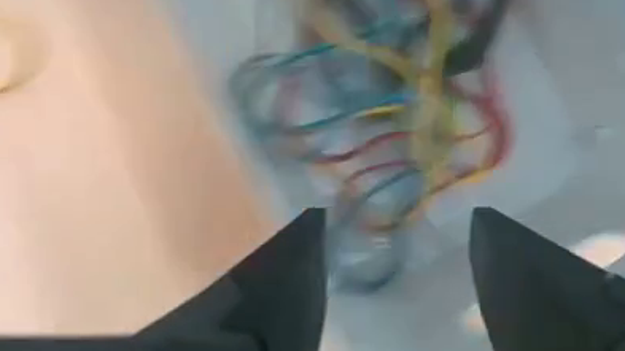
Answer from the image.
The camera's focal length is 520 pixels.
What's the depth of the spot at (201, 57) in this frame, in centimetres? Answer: 20.7cm
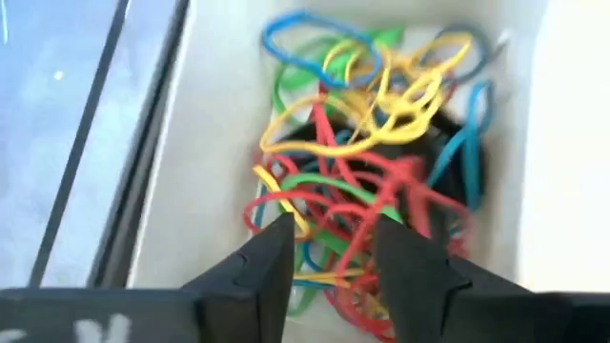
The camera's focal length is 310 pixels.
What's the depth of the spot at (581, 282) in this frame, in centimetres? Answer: 13.3cm
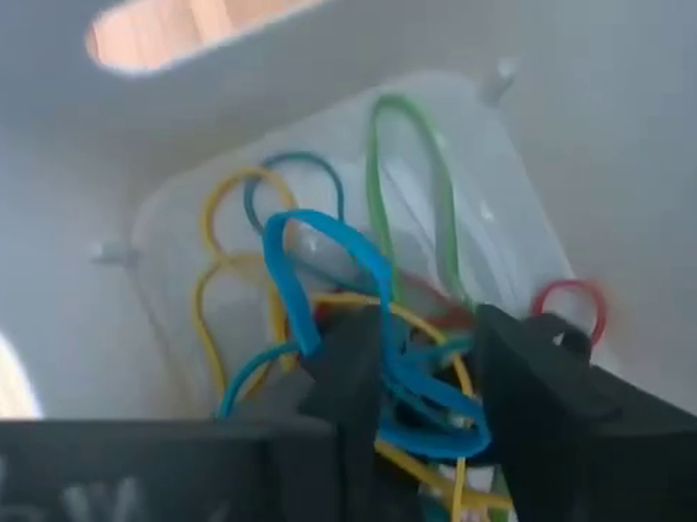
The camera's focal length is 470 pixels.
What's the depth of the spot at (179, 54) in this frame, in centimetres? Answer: 15.7cm
